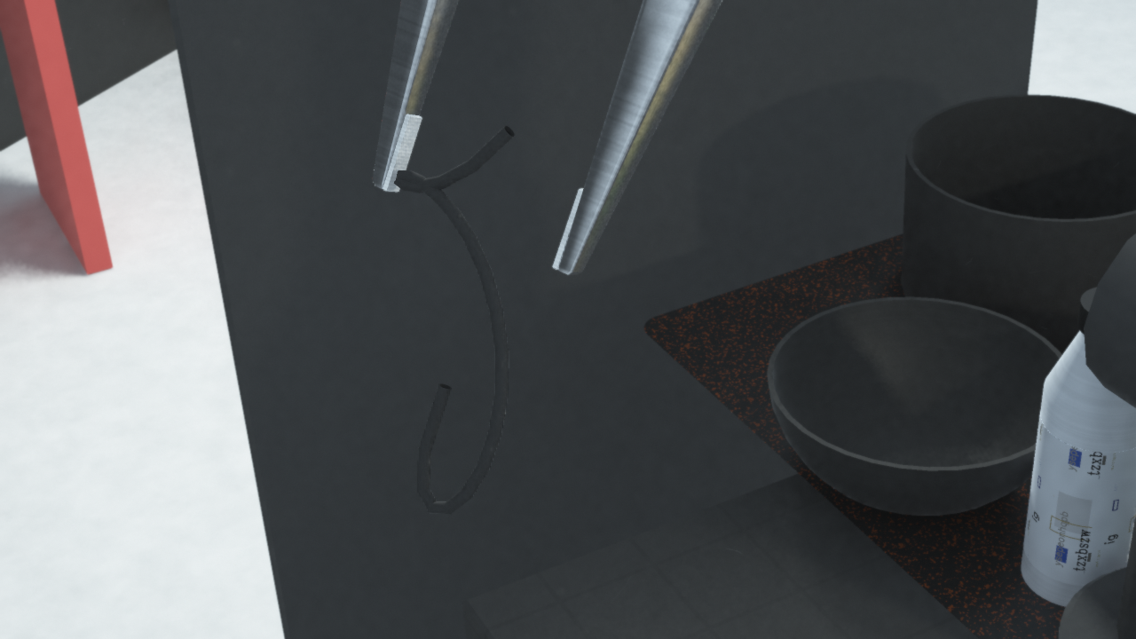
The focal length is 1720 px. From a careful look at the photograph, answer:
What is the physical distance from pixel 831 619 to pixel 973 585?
3.06 inches

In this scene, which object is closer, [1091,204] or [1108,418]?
[1108,418]

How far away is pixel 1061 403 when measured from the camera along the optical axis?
0.804 m

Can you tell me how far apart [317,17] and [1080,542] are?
55.9 centimetres

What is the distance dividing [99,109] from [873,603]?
3.018m

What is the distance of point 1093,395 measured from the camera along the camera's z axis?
0.793m

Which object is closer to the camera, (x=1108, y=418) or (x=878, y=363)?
(x=1108, y=418)

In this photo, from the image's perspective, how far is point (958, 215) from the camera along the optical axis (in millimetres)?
1018

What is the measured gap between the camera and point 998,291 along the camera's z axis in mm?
1026

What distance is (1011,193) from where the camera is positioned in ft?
3.819

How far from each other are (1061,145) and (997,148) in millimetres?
41

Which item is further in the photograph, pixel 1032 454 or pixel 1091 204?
pixel 1091 204

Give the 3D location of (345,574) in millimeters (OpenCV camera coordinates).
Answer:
(-168, 193, 1301)

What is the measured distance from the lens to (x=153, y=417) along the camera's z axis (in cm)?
264.9

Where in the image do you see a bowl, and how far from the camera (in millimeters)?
(912, 401), 989 millimeters

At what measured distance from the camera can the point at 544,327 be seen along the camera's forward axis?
4.199 ft

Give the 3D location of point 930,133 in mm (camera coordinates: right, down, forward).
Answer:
(235, -120, 1111)

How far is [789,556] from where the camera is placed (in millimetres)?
898
